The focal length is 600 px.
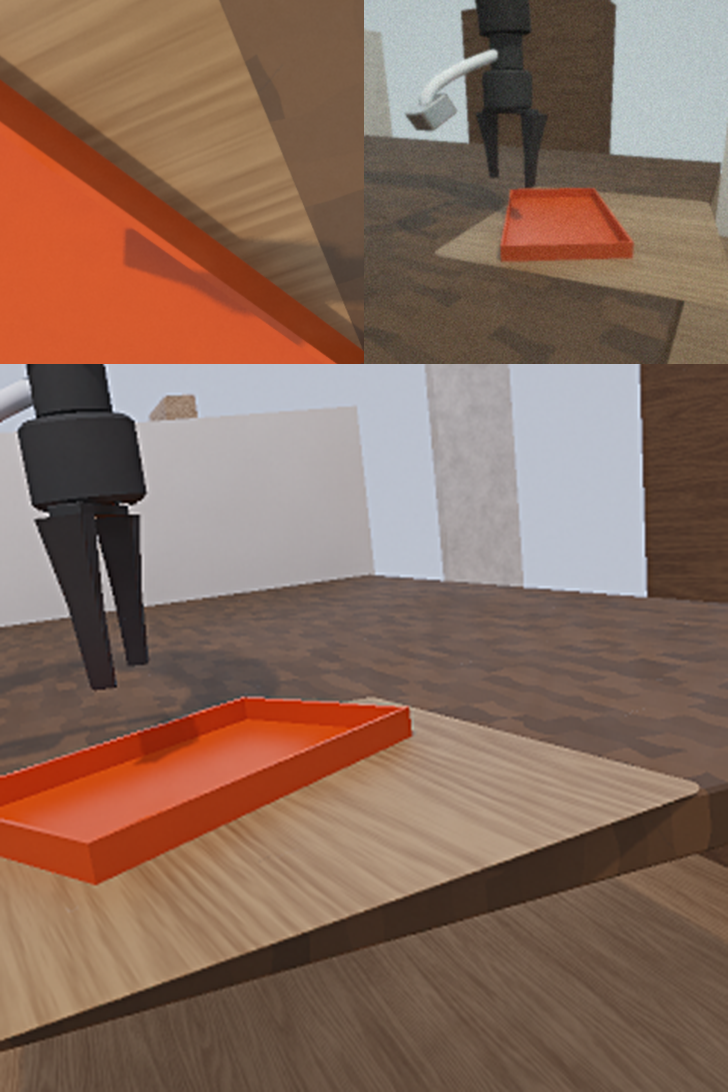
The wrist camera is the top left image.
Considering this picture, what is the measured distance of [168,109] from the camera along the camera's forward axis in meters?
0.155

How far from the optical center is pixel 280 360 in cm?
20.2

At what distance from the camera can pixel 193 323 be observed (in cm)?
19.2

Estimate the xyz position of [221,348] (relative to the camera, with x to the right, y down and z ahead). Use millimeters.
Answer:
(13, 55, 198)

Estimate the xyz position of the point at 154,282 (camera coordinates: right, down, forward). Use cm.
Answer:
(-0.8, 3.1, 18.2)

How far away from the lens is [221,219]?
0.175 meters

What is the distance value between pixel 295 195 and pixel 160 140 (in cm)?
4.2

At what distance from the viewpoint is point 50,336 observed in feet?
0.631

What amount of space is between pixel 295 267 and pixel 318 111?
5.2 centimetres

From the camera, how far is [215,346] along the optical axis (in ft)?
0.649

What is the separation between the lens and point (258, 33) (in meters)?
0.146

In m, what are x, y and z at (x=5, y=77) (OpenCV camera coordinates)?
(-0.045, -0.026, 0.148)

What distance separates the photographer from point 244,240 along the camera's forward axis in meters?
0.179

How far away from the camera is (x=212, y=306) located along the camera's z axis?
18.8 centimetres
